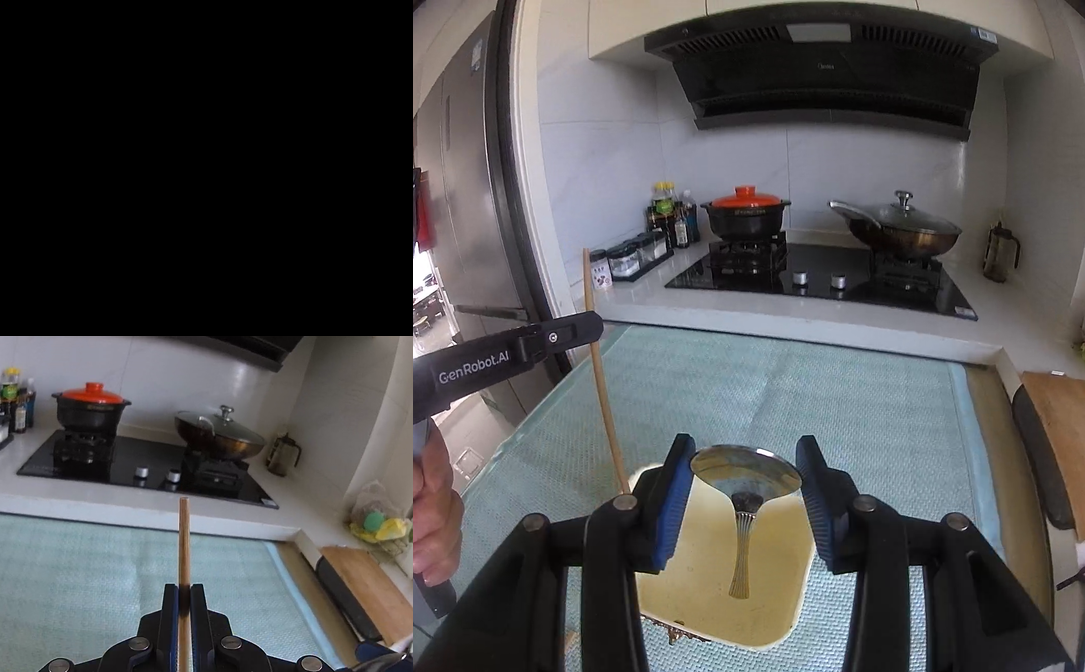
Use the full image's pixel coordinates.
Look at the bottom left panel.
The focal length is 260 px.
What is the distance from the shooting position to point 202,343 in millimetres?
848

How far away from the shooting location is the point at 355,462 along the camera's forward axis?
0.802 m

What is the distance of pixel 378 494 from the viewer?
0.799 metres

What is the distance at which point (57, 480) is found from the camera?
0.552m

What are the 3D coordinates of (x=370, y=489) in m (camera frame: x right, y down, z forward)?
(0.602, -0.065, 0.812)

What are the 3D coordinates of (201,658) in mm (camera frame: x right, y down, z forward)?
(0, 47, 71)

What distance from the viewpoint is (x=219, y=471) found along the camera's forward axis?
82.9cm

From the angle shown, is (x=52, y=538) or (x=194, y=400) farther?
(x=194, y=400)

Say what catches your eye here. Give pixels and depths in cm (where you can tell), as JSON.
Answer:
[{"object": "red-lidded pot", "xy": [91, 409], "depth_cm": 63.4}, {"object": "stove", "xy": [142, 466]}, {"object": "cutting board", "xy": [372, 592], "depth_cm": 50.3}, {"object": "teal mat", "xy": [37, 584], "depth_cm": 35.7}, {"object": "wooden chopstick", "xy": [184, 542]}, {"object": "lidded wok", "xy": [219, 435], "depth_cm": 70.9}]

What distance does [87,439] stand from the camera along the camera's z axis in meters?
0.687

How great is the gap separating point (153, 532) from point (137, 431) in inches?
23.22

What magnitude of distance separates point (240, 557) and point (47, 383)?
948mm

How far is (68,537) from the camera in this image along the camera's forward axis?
47.9 centimetres

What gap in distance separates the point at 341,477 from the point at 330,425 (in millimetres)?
229

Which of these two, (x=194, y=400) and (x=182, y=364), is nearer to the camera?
(x=182, y=364)

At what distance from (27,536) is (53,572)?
0.120 meters

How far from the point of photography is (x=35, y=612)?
312mm

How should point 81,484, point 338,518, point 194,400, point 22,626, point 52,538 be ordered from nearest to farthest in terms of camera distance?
1. point 22,626
2. point 52,538
3. point 81,484
4. point 338,518
5. point 194,400
